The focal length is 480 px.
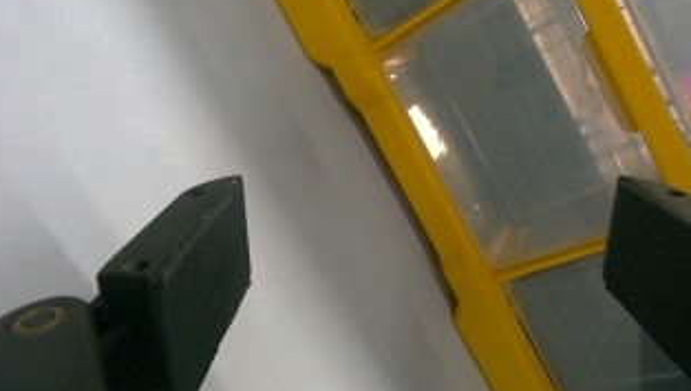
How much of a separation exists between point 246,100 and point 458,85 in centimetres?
9.3

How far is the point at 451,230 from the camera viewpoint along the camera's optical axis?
22.0 centimetres

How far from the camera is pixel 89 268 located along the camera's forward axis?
120 mm

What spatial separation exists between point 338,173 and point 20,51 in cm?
11.7

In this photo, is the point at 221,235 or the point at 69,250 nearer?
the point at 221,235

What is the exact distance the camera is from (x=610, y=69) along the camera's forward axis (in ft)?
0.56

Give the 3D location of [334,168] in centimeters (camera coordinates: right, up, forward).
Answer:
(-0.4, 1.1, 20.8)

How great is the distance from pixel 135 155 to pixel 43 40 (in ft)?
0.12

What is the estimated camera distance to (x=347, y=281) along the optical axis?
0.616 ft

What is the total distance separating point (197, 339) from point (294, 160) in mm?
118

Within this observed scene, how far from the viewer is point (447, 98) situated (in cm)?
21.5

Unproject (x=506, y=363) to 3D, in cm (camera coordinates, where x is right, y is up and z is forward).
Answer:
(7.7, -8.0, 22.5)

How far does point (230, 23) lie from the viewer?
19.1 cm

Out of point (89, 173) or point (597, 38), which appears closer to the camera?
point (89, 173)

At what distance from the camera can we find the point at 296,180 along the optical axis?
0.19 meters

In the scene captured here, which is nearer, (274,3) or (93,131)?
(93,131)

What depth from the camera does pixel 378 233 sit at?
215 mm

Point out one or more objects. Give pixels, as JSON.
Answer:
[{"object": "clear drawers", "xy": [515, 127]}]
